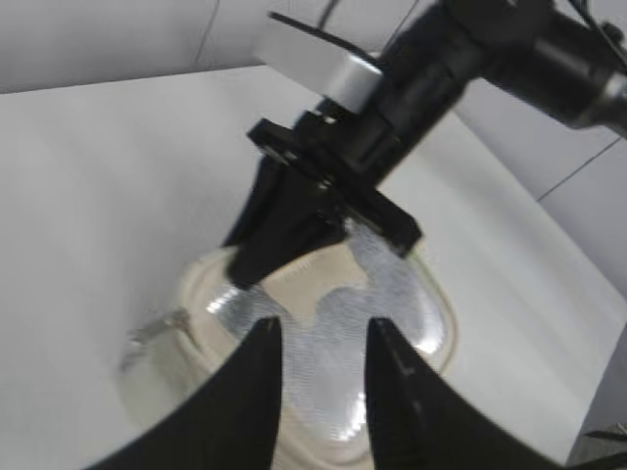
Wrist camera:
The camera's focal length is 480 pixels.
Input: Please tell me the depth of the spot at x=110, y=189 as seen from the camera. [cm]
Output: 39.2
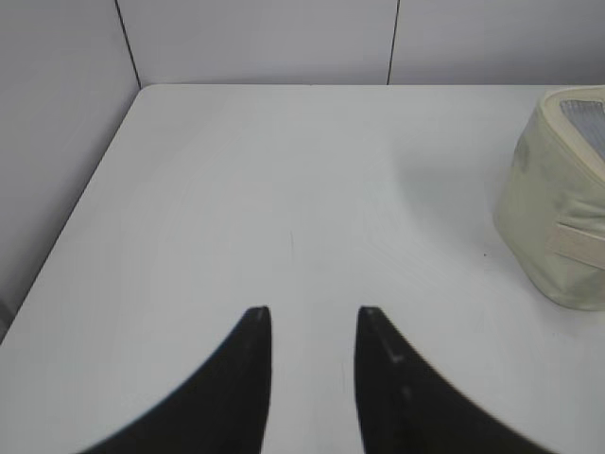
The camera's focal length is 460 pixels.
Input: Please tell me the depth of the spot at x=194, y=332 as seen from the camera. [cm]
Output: 40.9
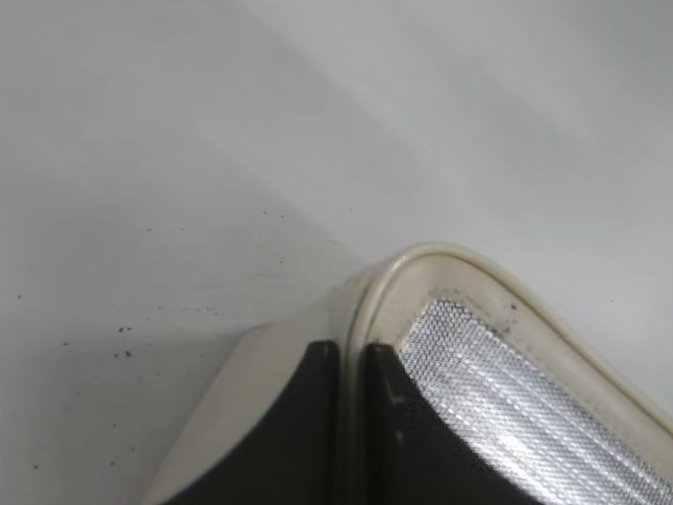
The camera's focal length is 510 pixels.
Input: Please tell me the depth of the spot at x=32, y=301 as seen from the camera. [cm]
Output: 20.0
